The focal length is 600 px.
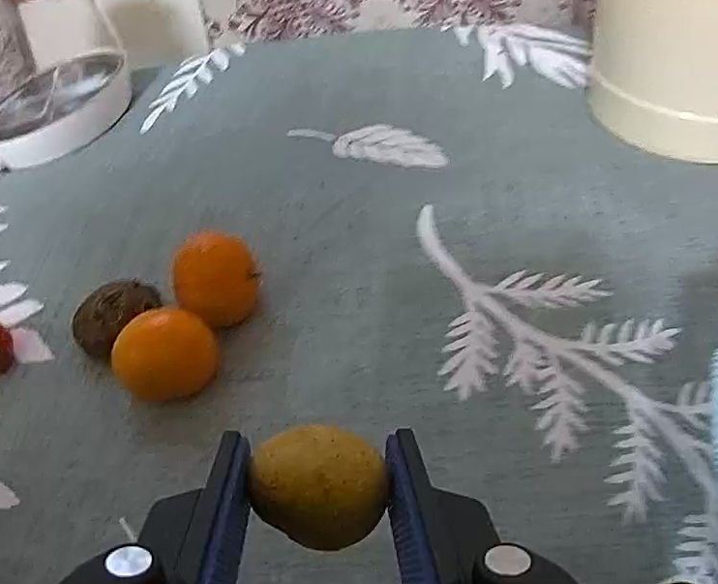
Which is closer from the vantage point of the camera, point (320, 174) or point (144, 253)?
point (144, 253)

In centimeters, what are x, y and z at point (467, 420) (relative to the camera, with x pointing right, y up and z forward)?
(3.8, -4.4, 20.0)

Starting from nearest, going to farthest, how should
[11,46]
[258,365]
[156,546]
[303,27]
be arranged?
1. [156,546]
2. [258,365]
3. [11,46]
4. [303,27]

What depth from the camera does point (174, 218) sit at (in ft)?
1.051

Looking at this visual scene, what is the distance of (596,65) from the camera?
1.103 feet

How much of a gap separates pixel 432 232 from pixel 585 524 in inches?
6.02

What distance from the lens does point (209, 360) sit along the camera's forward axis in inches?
8.64

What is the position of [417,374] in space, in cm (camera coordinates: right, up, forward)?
(2.2, -3.0, 21.9)

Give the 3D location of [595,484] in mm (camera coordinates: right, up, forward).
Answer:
(77, -61, 175)

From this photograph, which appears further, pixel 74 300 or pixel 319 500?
pixel 74 300

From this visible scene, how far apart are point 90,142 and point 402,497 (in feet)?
1.391

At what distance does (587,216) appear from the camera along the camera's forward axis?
0.895 ft

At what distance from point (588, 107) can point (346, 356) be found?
0.828 feet

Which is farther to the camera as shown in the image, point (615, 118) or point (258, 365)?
point (615, 118)

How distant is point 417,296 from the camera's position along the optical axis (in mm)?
249

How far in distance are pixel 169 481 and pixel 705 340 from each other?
0.698ft

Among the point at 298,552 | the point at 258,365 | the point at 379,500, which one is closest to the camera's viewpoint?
the point at 379,500

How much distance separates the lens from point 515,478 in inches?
7.14

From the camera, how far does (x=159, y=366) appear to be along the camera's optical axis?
21.1cm

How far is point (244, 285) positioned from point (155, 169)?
16.9 centimetres

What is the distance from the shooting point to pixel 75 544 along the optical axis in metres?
0.180

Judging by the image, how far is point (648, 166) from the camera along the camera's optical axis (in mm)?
304

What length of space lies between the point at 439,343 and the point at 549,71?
10.99 inches
